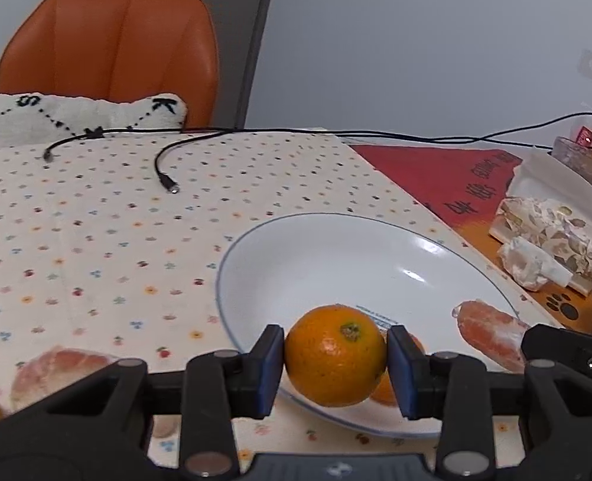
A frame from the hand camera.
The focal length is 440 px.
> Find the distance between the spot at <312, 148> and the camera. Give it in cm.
56.4
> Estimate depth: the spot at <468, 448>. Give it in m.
0.063
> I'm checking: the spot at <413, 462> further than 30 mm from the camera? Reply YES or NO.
YES
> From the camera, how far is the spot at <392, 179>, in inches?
21.5
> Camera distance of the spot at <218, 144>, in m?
0.523
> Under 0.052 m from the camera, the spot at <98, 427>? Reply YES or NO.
NO
